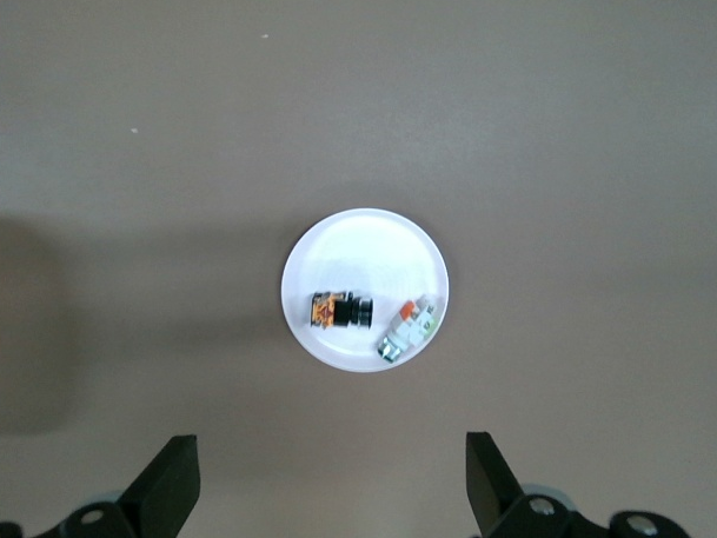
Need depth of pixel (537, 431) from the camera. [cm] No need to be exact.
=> Around 56 centimeters
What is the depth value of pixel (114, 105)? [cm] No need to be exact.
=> Around 47 centimeters
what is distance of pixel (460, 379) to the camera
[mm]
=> Around 542 millimeters
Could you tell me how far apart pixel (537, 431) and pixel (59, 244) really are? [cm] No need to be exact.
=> Around 60 centimeters
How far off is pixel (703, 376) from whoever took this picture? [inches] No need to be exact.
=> Around 22 inches
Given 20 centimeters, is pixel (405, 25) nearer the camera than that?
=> No
